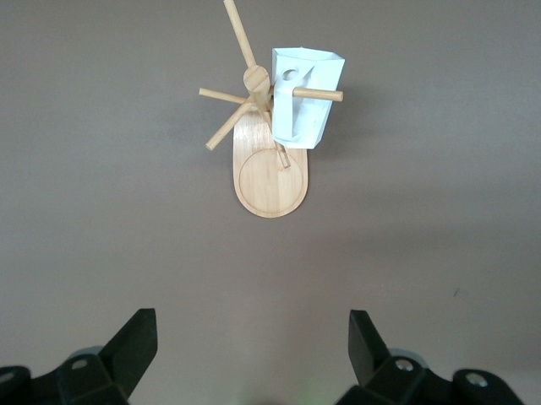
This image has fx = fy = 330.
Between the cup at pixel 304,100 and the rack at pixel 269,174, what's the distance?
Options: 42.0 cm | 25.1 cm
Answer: 25.1 cm
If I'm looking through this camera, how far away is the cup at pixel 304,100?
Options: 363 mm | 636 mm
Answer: 363 mm
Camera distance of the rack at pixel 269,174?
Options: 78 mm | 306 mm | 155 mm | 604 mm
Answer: 604 mm
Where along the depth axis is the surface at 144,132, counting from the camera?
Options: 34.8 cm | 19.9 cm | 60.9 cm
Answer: 60.9 cm
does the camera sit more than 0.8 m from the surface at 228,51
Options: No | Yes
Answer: No
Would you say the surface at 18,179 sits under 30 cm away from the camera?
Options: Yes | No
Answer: No
